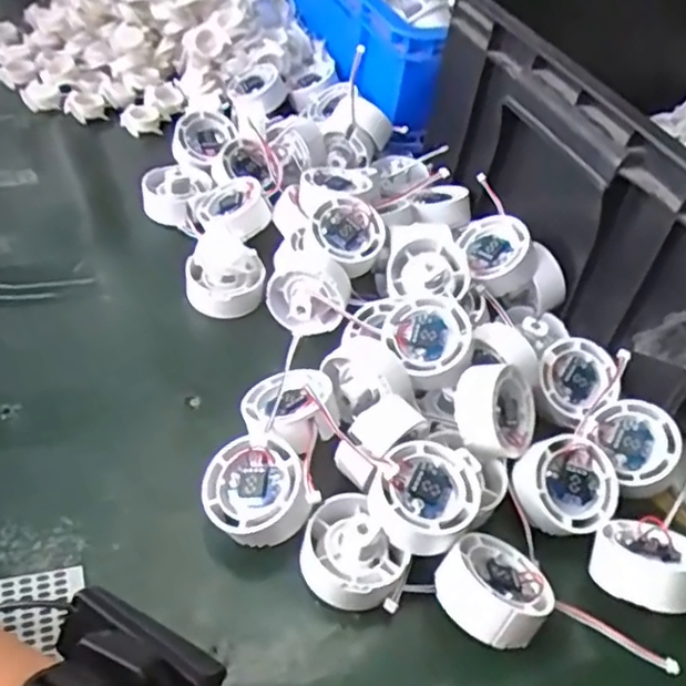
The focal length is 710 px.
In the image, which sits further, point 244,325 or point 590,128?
point 244,325

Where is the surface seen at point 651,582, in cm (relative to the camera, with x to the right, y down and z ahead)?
(15.3, 11.9, 35.5)

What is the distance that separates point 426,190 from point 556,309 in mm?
153

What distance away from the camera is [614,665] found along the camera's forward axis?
0.356 m

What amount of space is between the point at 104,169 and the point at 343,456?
37.9 centimetres

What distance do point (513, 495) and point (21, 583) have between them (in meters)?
0.260

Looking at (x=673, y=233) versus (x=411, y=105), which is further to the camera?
(x=411, y=105)

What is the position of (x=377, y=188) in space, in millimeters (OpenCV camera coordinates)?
(28, -128, 590)

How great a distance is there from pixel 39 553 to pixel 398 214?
1.106 feet

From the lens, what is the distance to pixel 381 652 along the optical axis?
34.8 cm

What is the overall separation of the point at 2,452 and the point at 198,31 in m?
0.470

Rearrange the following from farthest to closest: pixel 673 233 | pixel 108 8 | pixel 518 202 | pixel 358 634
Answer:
pixel 108 8, pixel 518 202, pixel 673 233, pixel 358 634

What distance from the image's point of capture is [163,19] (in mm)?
735

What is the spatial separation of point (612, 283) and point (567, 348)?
0.053 m

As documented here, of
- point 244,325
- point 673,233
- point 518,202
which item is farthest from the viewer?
point 518,202

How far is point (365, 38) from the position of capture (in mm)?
680

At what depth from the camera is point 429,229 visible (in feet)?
1.719

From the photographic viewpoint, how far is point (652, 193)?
41.7 cm

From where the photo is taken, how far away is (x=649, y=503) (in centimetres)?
42.5

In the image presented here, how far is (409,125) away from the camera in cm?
63.5

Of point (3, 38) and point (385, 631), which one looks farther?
point (3, 38)

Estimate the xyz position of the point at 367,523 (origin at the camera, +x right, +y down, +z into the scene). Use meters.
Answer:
(0.012, 0.092, 0.362)

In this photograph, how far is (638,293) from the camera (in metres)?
0.441
